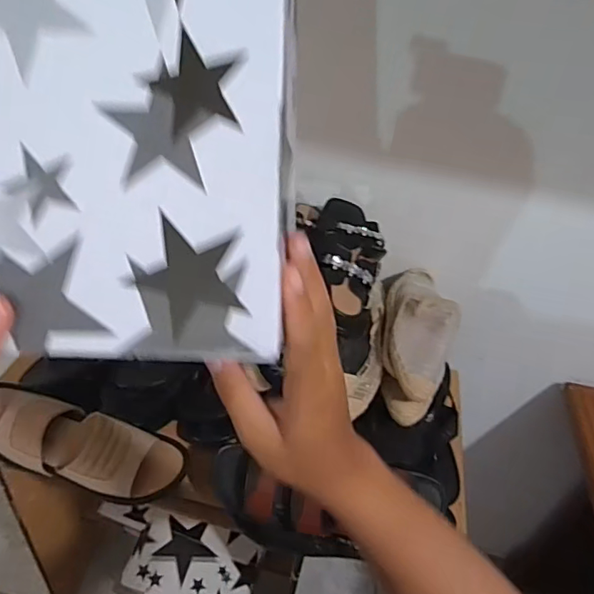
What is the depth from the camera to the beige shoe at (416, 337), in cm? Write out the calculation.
Edges: (418, 269), (413, 425)
Actual size across the line of sight ~ 24.9 cm
Size in the image = sqrt((418 - 413)**2 + (425 - 269)**2) = 156 px
Focal length ~ 530 px
Depth = focal length * actual size / size in the image = 530 * 24.9 / 156 = 84.6 cm
